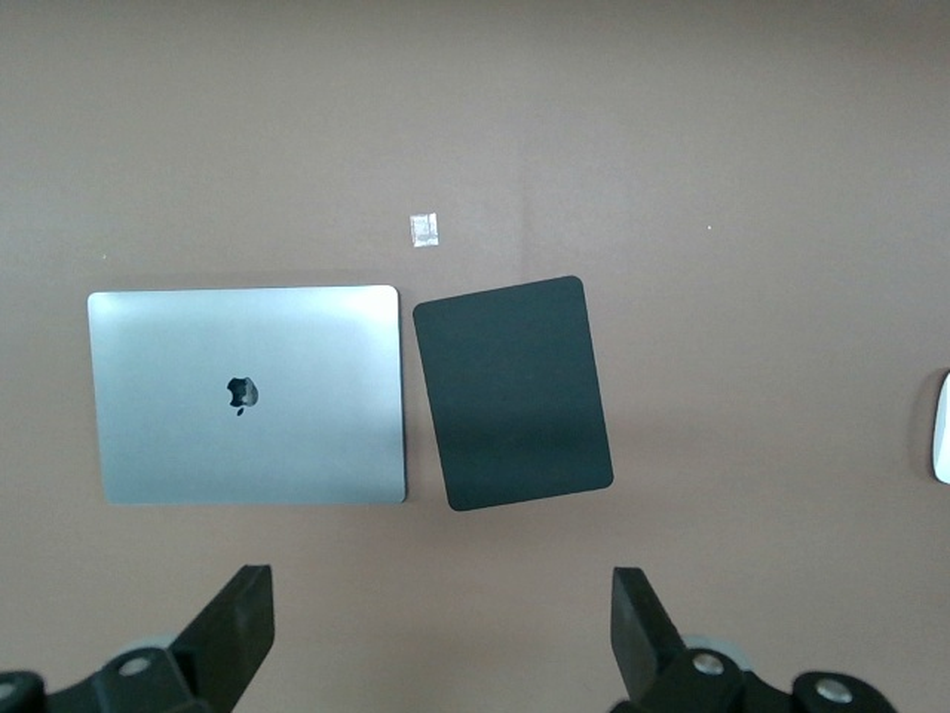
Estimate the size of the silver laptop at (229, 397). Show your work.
True size ≈ 30.3 cm
Opposite edges: (96, 401), (402, 393)
Size in pixels = √((402 − 96)² + (401 − 393)²) = 306 px
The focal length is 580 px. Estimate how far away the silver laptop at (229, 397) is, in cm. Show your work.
Distance = focal length × true size ÷ size in pixels = 580 × 30.3 ÷ 306 = 57.4 cm
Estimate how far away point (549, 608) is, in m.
0.58
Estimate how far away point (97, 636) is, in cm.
59.8
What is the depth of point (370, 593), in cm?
58.2
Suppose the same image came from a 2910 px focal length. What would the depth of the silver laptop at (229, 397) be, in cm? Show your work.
Distance = focal length × true size ÷ size in pixels = 2910 × 30.3 ÷ 306 = 288.1 cm
